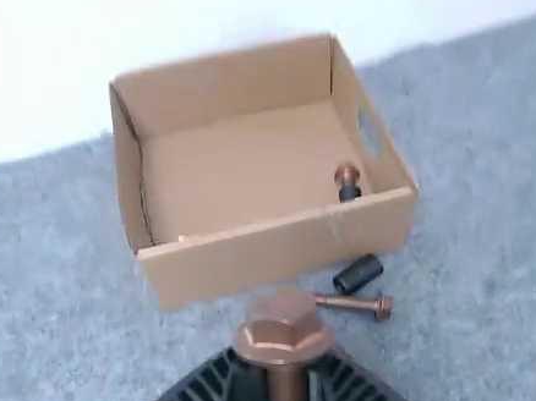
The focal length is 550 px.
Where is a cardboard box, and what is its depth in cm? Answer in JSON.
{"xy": [233, 139], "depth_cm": 48.9}
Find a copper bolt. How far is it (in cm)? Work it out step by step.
Position in the image: (379, 305)
Edges: (328, 307), (391, 308)
Apparent size = √((391 - 328)² + (308 - 307)²) = 63 px
Actual size ≈ 4.5 cm
Distance from the camera = focal length × actual size / apparent size = 550 × 4.5 / 63 = 39.3 cm
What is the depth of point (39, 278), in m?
0.413
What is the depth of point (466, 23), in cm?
56.4
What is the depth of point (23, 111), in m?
0.457
